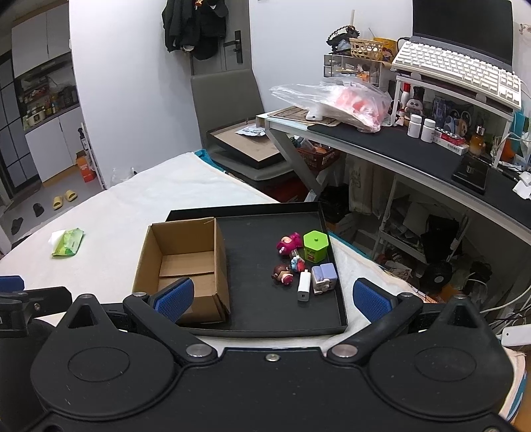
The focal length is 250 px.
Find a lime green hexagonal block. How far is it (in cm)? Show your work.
Position in the image: (316, 242)
Edge pixels: (304, 246), (327, 246)
Span in the image = 327 − 304 = 23 px
Physical span ≈ 4.8 cm
Distance from the camera = focal length × physical span / span in the image = 250 × 4.8 / 23 = 52.2 cm
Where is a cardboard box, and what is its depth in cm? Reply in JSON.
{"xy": [178, 249], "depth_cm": 53.1}
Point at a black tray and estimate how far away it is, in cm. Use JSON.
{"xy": [266, 308], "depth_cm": 44.0}
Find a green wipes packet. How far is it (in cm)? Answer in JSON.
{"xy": [69, 243], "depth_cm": 54.1}
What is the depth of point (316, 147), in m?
0.96
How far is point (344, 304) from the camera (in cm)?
40.8
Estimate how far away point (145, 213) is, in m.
0.69
